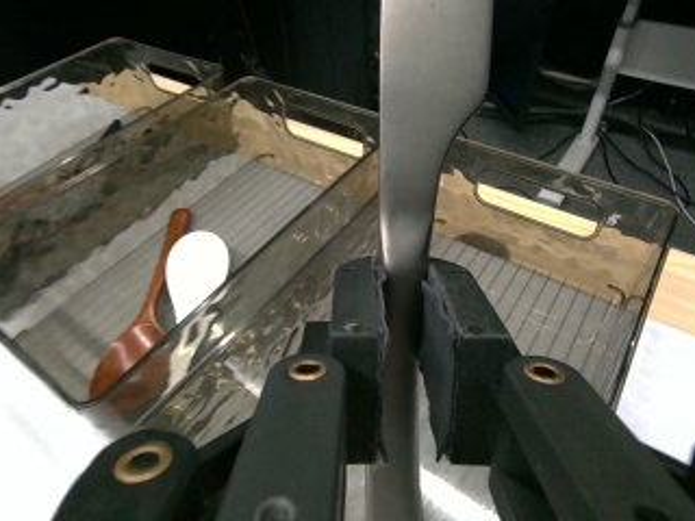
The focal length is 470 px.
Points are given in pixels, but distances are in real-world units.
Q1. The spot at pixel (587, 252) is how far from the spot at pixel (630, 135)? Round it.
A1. 155 cm

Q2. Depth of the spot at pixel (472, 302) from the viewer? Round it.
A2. 8 cm

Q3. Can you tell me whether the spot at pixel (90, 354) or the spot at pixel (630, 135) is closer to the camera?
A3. the spot at pixel (90, 354)

